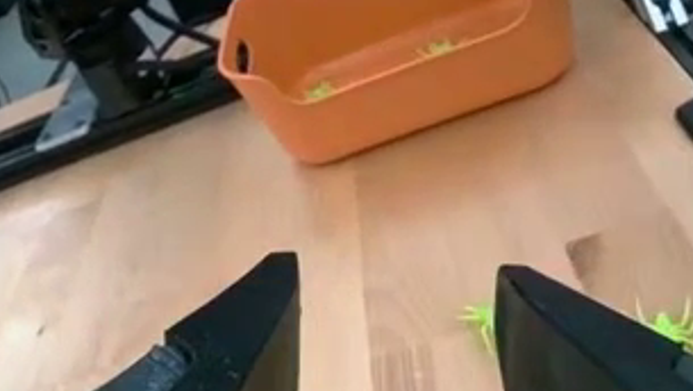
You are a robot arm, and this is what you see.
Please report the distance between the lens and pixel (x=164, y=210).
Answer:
48 cm
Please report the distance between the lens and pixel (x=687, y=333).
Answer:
27 cm
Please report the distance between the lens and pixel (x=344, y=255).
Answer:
38 cm
